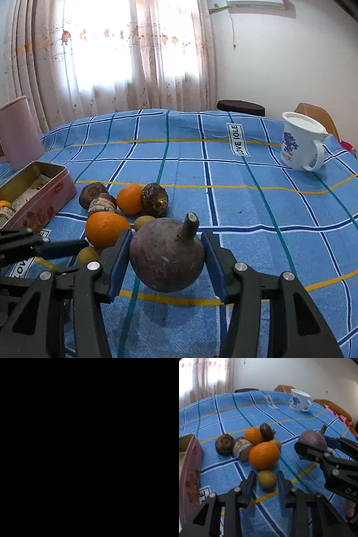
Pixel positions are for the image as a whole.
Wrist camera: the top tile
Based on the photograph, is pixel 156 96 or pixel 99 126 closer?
pixel 99 126

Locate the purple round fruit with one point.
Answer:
[167,254]

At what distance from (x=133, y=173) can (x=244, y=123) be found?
27.1 cm

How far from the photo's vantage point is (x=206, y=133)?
14.27 inches

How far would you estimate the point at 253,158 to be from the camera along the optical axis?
31.1cm

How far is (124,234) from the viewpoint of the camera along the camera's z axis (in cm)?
10.4

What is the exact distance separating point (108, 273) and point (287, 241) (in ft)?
0.58

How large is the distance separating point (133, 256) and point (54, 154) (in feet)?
1.50

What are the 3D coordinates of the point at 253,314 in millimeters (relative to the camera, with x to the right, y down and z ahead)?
(29, 49, 43)

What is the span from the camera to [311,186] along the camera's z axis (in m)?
0.23

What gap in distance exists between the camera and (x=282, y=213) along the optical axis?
188 millimetres

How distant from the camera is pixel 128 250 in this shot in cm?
9.7

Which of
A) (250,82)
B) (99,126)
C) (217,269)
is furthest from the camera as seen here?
(250,82)

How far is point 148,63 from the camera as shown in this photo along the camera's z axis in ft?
4.01

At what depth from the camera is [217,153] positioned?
1.072ft

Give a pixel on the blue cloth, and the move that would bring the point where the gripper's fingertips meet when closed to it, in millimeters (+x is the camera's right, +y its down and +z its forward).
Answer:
(260, 206), offset (115, -10, 73)

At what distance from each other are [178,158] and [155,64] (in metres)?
1.43

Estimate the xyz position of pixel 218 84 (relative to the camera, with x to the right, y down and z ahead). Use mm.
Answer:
(605, -1394, 2167)

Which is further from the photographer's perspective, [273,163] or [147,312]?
[273,163]
